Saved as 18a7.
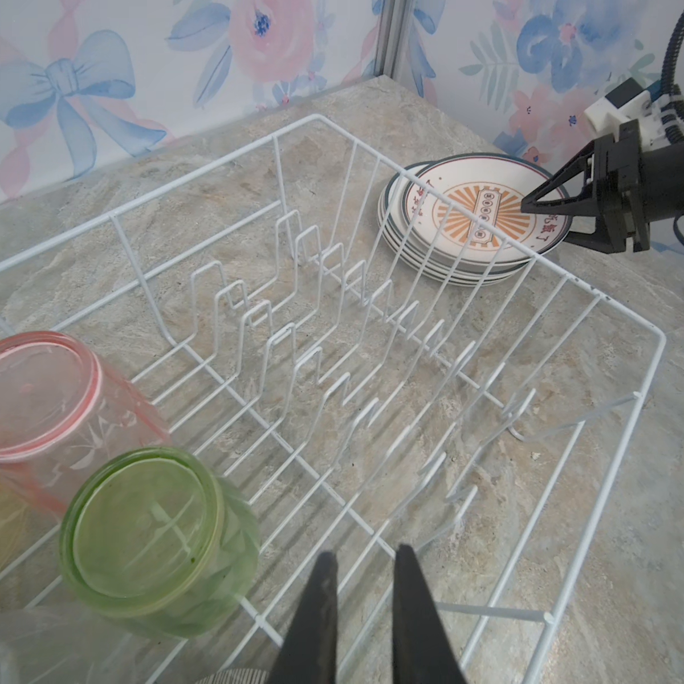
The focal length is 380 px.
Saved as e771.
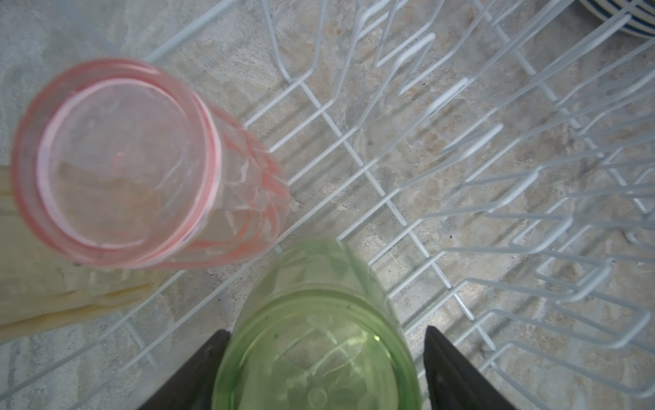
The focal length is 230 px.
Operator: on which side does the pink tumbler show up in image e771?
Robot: left
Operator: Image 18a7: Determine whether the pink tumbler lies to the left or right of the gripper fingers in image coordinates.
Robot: left
